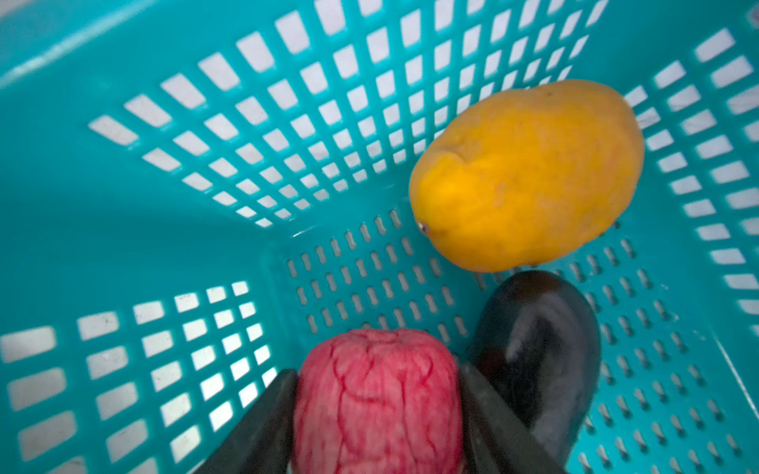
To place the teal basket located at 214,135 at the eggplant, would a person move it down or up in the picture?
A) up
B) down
B)
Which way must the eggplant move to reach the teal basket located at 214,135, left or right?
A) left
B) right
A)
